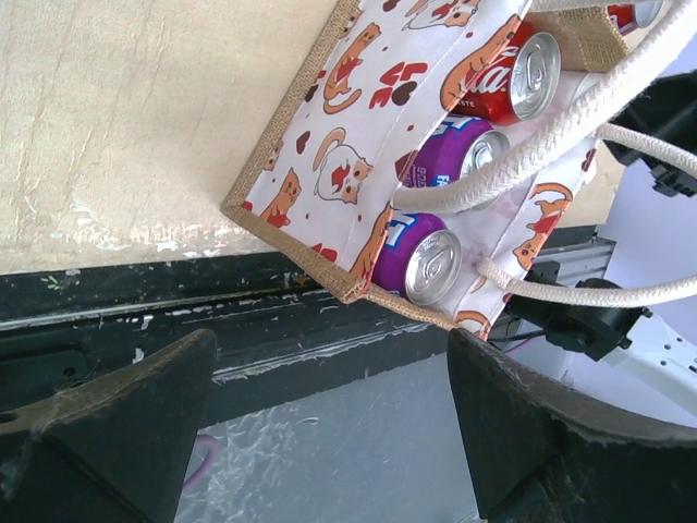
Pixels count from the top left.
<question>Guess how far the red can at <512, 76> is from the lens. Report lengths in cm. Leave out the unit.</question>
<answer>26.0</answer>
<question>Compute the depth of point <300, 313> in camera coordinates. Report lengths in cm. Leave out the unit.</question>
<answer>37.2</answer>
<question>Which one is less deep in the scene, point <500, 46> or point <520, 36>?</question>
<answer>point <500, 46></answer>
<question>What's the depth of point <618, 373> in this frame (cm)? Leave out the unit.</question>
<answer>75.6</answer>
<question>Camera distance of point <304, 35> (cm)? Leave out the unit.</question>
<answer>29.0</answer>
